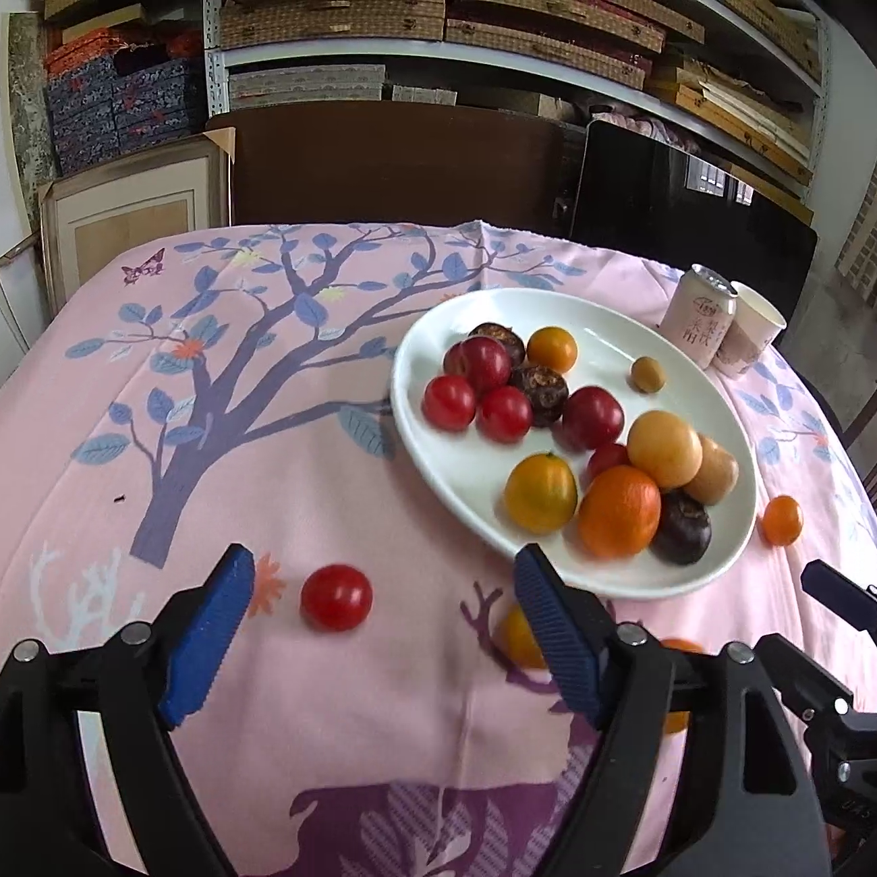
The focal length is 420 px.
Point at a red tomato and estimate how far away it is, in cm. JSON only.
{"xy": [334, 598], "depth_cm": 15.9}
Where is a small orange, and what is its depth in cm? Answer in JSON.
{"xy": [619, 510], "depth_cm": 16.5}
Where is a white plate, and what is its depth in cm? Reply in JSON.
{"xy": [465, 467], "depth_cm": 22.6}
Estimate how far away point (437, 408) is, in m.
0.23
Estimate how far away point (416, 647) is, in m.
0.17
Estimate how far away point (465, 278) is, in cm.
37.5
